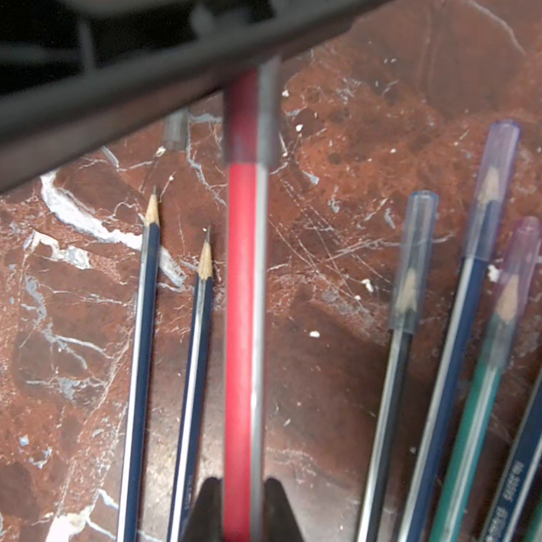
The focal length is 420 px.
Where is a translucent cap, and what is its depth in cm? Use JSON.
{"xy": [423, 202], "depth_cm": 14.8}
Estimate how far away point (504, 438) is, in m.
0.135
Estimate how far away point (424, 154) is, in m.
0.155
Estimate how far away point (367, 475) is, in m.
0.143
